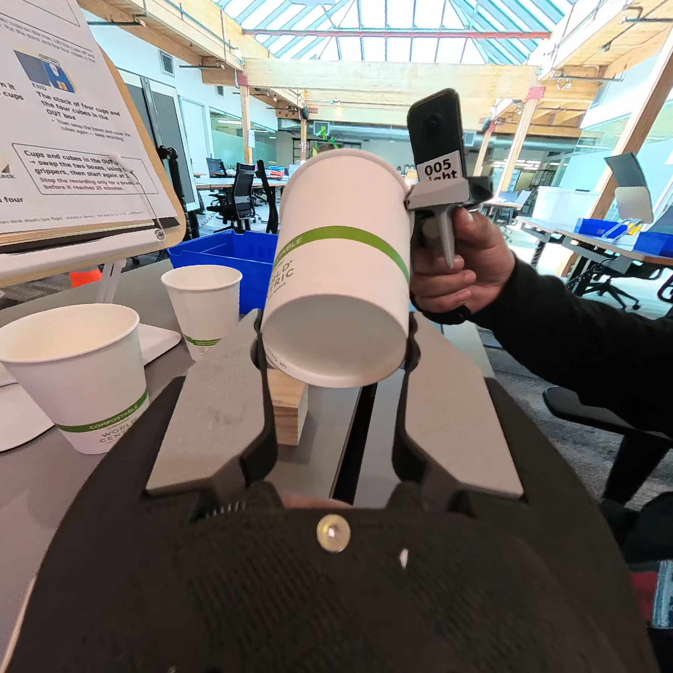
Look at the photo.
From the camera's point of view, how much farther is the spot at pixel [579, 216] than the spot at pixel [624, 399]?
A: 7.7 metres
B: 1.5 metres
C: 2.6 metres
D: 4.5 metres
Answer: C
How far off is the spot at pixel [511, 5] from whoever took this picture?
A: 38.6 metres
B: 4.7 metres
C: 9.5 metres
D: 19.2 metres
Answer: B
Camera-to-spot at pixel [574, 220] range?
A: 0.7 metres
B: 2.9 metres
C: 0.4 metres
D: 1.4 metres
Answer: B
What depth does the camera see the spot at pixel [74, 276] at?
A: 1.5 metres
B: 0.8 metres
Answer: A
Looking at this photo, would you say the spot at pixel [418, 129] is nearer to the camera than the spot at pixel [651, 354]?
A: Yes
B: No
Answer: A
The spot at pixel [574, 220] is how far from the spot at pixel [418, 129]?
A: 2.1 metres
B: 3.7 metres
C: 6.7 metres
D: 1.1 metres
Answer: B
